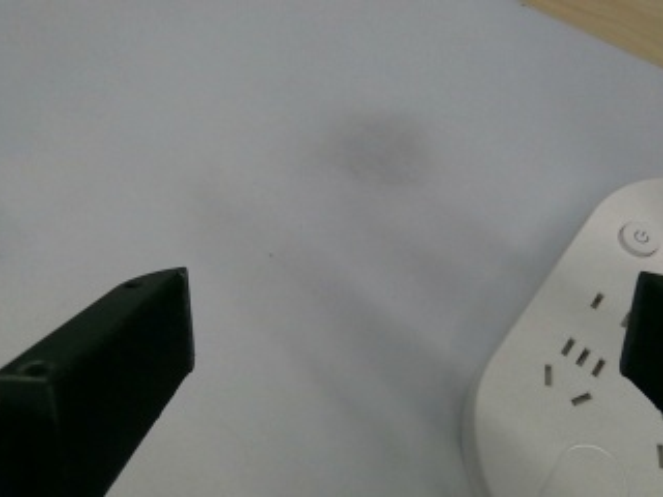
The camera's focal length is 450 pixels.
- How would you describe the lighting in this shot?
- Dim, with soft shadows
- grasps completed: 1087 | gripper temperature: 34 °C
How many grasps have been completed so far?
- 1087 grasps
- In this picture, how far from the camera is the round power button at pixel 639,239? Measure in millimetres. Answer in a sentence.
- I'd estimate 182 millimetres.
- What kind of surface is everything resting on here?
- It's a plain, pale whitish-grey surface with a strip of light wood showing at the top right corner.
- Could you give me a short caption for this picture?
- A robot gripper reaches over a table beside a white power strip.
